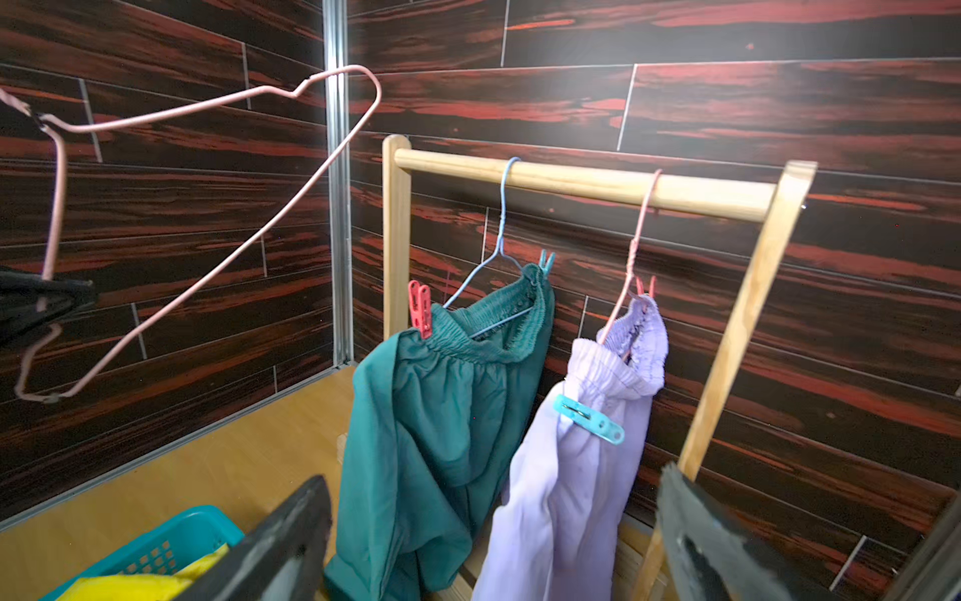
Please report the left/right offset of the red-pink clothespin near 418,293 from the gripper.

6.9 cm left

Would the gripper still be short of the red-pink clothespin near 418,293 after advancing 51 cm in the direction it points?

No

Compared with the jaws, is the light blue clothespin near 588,418 on the left or the right?

Right

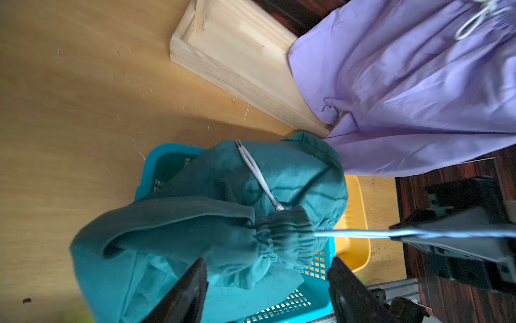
Please report the left/right offset of the fabric near 412,92 from the gripper.

27.2 cm right

Would the gripper still be short of the fabric near 412,92 after advancing 49 cm in the direction it points?

No

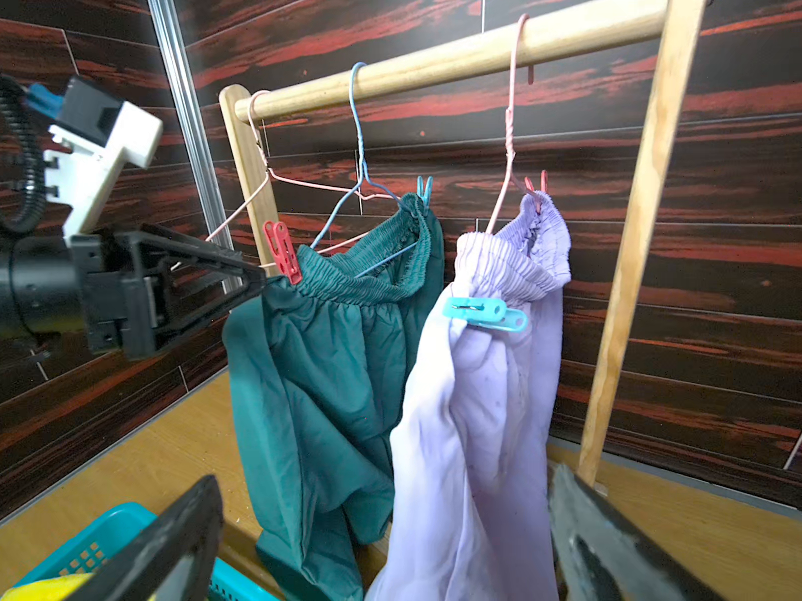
Please report the left/right offset of the light blue clothespin near 483,311 from the gripper.

6.1 cm right

Would the gripper still be short of the red clothespin near 276,230 after advancing 10 cm in the direction it points?

Yes

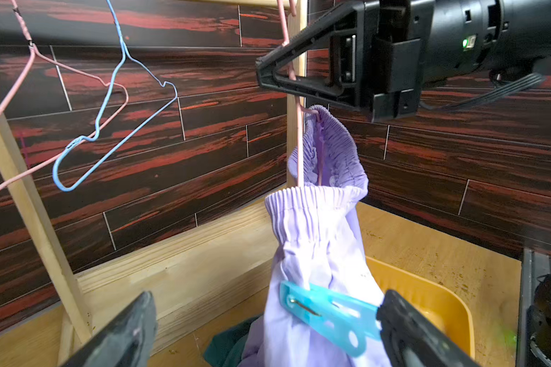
Please report the left/right offset of the blue clothespin near 341,317 from the gripper.

3.5 cm right

